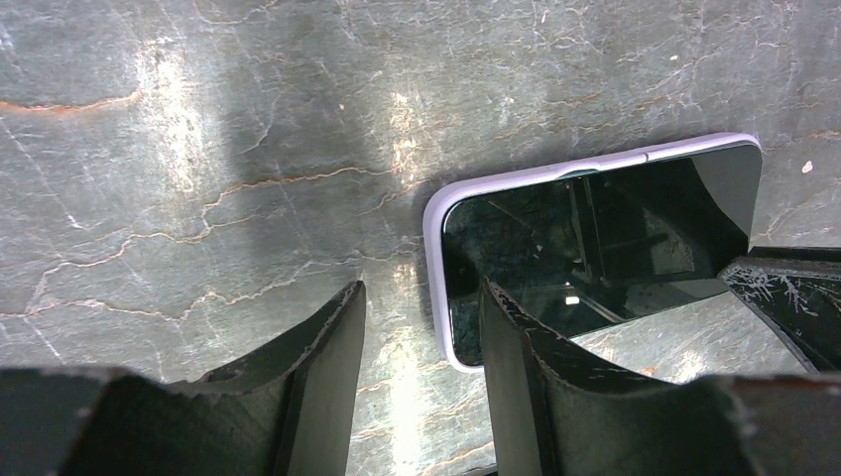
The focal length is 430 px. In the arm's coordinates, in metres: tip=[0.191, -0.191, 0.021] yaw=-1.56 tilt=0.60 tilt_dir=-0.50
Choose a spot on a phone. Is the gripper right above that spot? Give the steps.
Phone: pixel (605, 235)
Where the gripper would land: (410, 275)
Gap right in the image ~ 0.077 m
Gap up in the image ~ 0.012 m
Image right, in the arm's axes = (cos(yaw), sin(yaw)) = (cos(-1.56), sin(-1.56)) = (0.011, -1.000)
Image up, in the arm's axes = (-sin(yaw), cos(yaw)) = (1.000, 0.011)
Move = gap right * image right + gap up * image up = 0.077 * (0.011, -1.000) + 0.012 * (1.000, 0.011) = (0.013, -0.077) m
Target = tip + move = (0.191, -0.191) + (0.013, -0.077) = (0.204, -0.268) m
Distance to move = sqrt(0.013**2 + (-0.077)**2) = 0.078 m
Lined up (within 0.02 m)? 0.078 >= 0.02, so no
